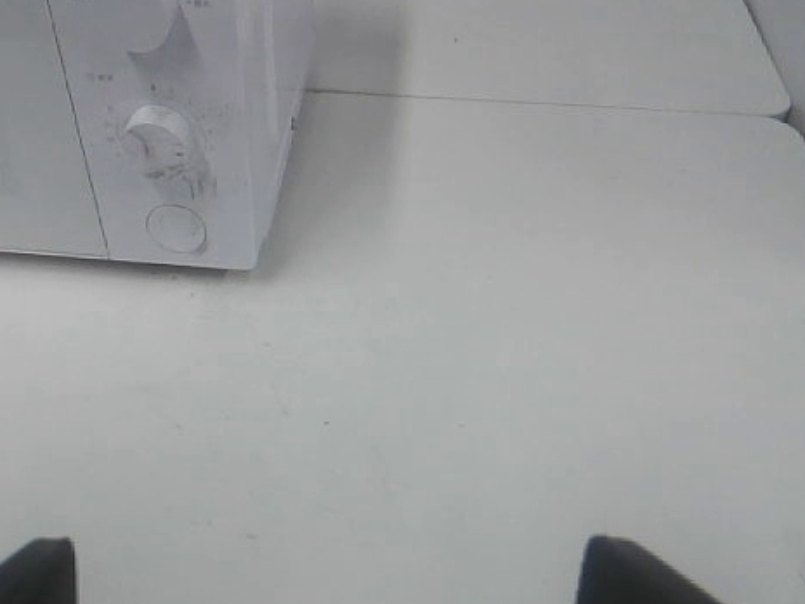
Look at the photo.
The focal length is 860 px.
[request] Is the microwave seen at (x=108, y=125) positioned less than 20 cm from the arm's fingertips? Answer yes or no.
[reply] no
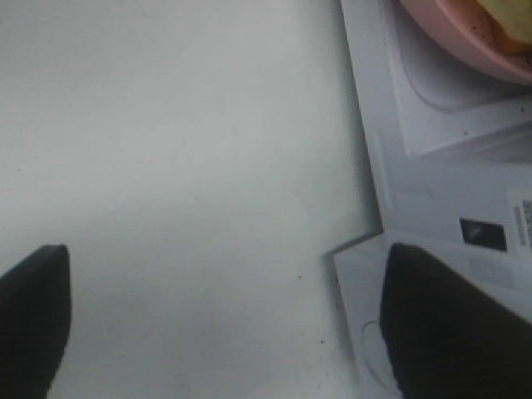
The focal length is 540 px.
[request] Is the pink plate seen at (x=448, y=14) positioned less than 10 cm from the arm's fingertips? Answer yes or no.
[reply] no
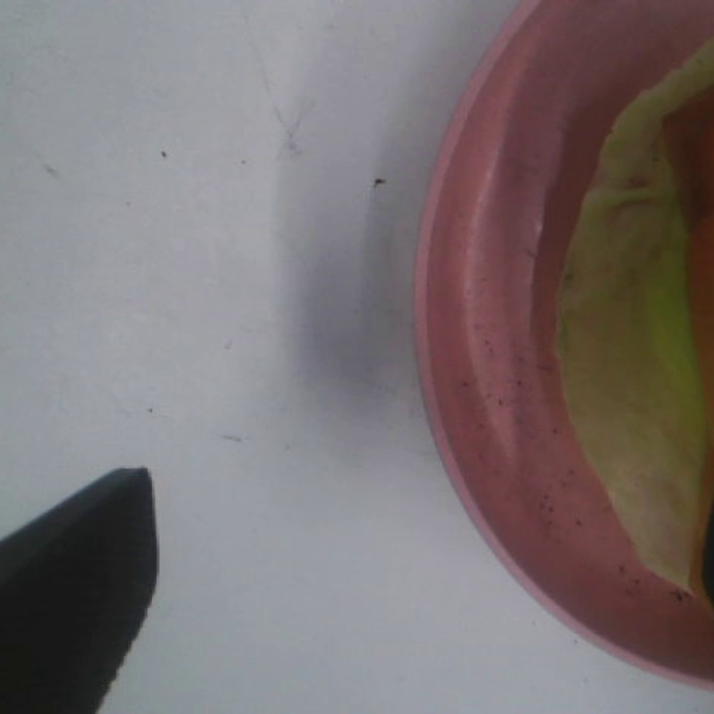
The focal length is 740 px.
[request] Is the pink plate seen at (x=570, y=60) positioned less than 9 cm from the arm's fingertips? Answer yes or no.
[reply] no
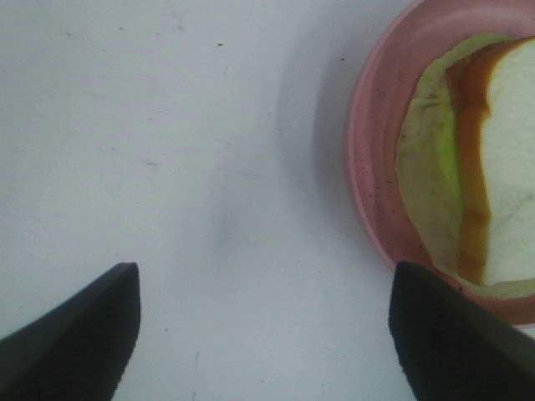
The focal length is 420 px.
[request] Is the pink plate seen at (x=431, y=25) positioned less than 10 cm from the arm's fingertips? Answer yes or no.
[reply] no
